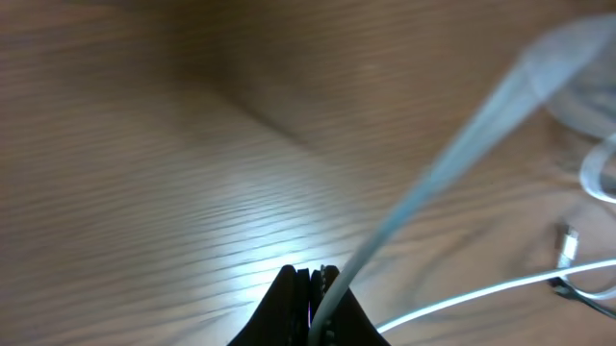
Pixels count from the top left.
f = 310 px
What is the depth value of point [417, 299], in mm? Roughly 228 mm
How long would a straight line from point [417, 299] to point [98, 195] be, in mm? Roughly 218 mm
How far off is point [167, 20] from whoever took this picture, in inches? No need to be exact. Roughly 6 in
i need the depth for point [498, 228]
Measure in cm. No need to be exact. Roughly 23 cm
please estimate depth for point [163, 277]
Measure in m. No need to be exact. Roughly 0.19 m
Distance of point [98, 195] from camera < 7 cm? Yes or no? No
